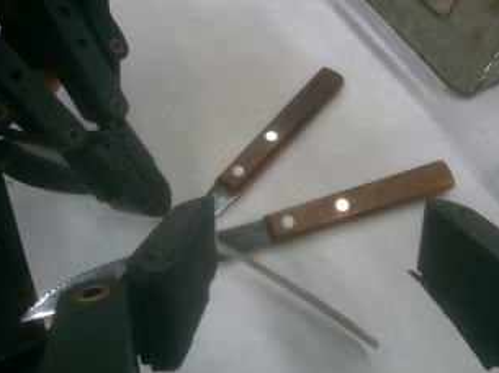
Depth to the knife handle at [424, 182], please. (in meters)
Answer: 0.179
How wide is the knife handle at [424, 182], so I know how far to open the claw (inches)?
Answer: 0.5
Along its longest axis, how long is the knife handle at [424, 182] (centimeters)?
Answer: 9.7
